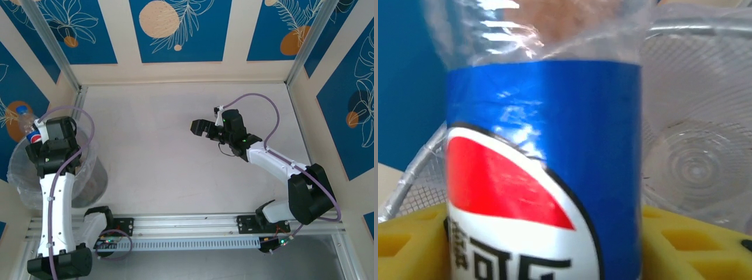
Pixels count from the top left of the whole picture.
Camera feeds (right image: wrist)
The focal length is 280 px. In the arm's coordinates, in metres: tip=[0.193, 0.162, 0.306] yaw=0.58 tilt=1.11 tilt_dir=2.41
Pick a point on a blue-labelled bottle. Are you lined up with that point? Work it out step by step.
Blue-labelled bottle: pixel (544, 120)
Going straight down, the gripper lands at: (538, 214)
Offset right in the picture ≈ 0.024 m
Offset up in the picture ≈ 0.006 m
Picture right, in the arm's axes = (cos(yaw), sin(yaw)) = (cos(0.58), sin(0.58)) = (0.836, 0.548)
Picture up, in the arm's axes = (-sin(yaw), cos(yaw)) = (-0.548, 0.836)
Move = offset right × picture right + offset up × picture up = 0.024 × (0.836, 0.548) + 0.006 × (-0.548, 0.836) = (0.017, 0.018) m
New position = tip + move = (0.193, 0.162) + (0.017, 0.018) = (0.210, 0.180) m
Length of the move = √(0.017² + 0.018²) = 0.025 m
Lined up (within 0.02 m)? 0.025 ≥ 0.02, so no
